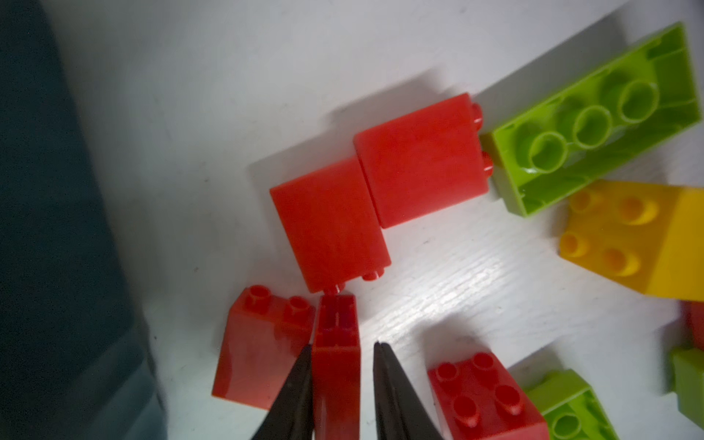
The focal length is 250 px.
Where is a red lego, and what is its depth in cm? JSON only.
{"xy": [426, 167], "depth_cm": 8.2}
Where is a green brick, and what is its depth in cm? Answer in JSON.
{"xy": [631, 104], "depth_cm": 8.4}
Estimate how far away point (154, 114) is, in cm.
9.1
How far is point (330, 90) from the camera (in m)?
0.090
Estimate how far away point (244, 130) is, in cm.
9.3
